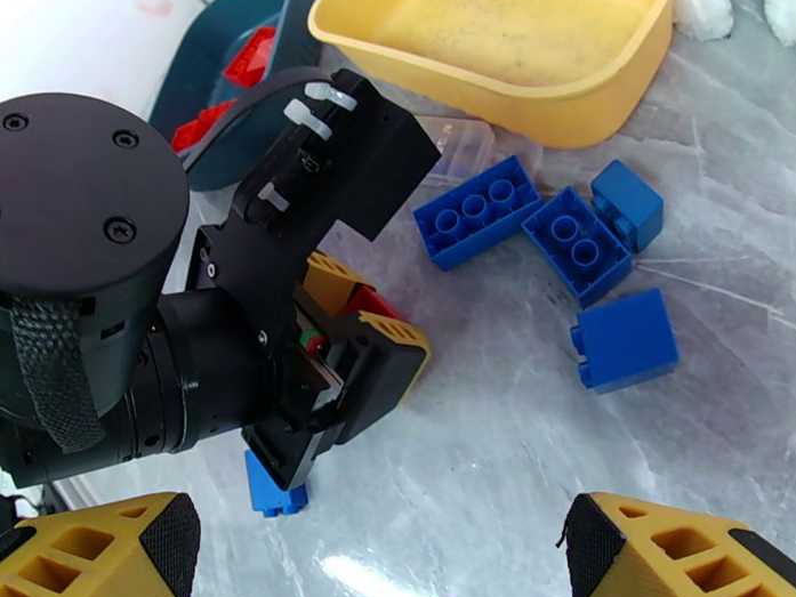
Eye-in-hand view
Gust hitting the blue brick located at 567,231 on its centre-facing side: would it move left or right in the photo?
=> right
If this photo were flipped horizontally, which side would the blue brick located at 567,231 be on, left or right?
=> left
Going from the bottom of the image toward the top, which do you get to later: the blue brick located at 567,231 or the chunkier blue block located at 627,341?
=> the blue brick
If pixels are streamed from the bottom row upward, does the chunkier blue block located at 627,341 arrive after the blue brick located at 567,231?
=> no
